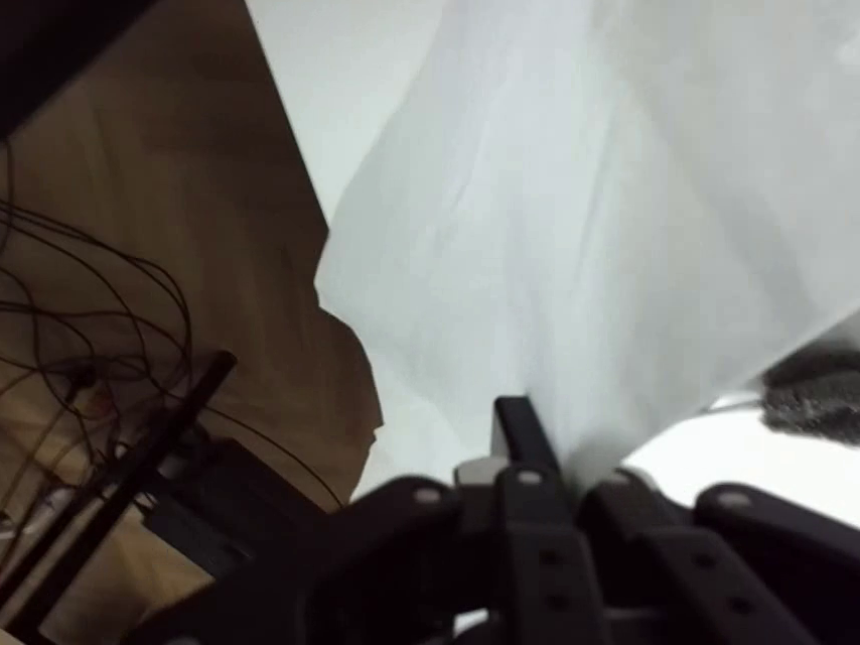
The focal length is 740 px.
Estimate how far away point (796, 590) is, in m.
0.109
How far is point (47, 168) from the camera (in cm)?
159.3
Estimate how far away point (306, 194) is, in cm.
146.1
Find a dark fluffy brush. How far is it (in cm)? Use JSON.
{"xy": [839, 399], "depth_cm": 51.1}
